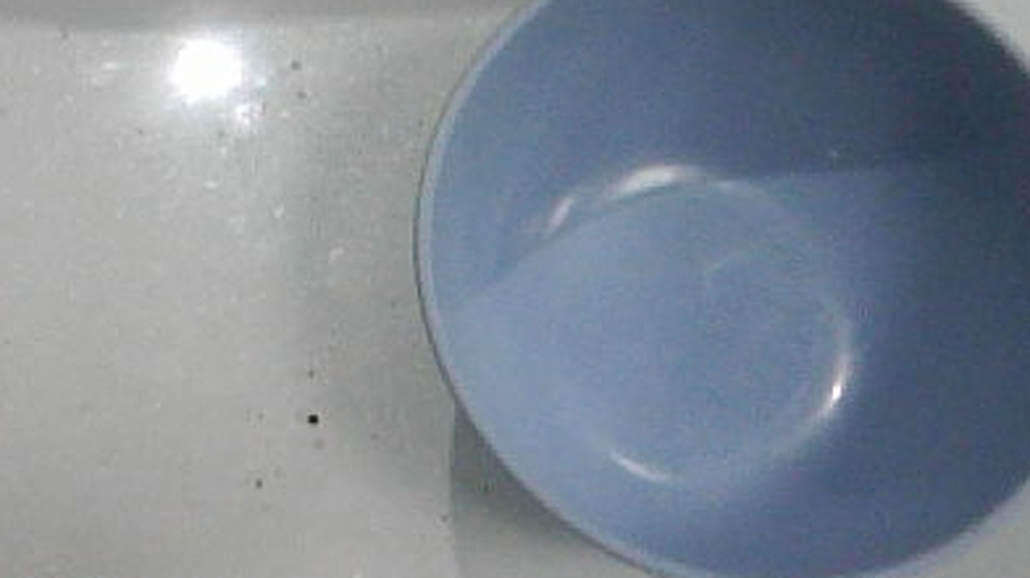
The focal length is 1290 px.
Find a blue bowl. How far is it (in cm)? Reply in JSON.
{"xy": [758, 229], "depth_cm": 30.7}
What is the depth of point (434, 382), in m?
0.302
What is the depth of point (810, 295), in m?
0.304
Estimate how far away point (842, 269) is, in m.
0.301
